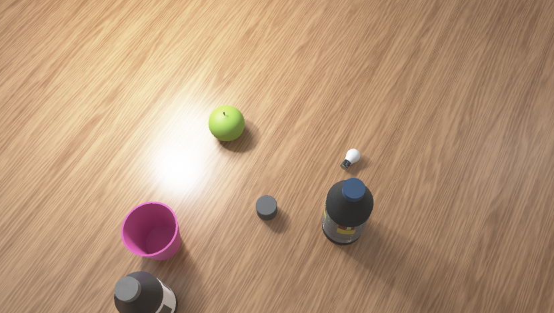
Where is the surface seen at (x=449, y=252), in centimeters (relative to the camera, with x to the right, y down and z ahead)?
(27.6, 15.5, 75.1)

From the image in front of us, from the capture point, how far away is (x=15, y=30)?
38.51 inches

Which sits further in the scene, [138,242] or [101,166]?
[101,166]

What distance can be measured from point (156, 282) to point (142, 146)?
29.8cm

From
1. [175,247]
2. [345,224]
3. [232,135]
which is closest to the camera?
[345,224]

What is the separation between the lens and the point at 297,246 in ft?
2.503

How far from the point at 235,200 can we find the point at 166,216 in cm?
11.9

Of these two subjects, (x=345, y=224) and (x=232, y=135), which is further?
(x=232, y=135)

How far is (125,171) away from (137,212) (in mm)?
133

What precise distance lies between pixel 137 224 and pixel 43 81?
393mm

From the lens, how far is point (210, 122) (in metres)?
0.814

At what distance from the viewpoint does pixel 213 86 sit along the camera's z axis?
903 millimetres

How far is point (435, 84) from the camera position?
2.920ft

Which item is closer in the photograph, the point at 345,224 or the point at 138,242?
the point at 345,224

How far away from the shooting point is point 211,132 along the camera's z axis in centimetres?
82.5

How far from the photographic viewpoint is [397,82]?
89.4 centimetres

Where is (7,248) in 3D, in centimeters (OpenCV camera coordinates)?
(-44.5, 15.3, 77.6)

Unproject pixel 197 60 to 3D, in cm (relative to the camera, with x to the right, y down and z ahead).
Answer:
(-15.9, -19.0, 93.1)

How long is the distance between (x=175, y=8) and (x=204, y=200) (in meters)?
0.443

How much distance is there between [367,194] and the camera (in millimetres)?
657

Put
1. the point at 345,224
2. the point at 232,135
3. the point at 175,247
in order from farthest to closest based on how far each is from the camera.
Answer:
the point at 232,135 → the point at 175,247 → the point at 345,224

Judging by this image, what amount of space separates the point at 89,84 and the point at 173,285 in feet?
1.423

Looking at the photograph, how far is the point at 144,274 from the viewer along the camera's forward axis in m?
0.635
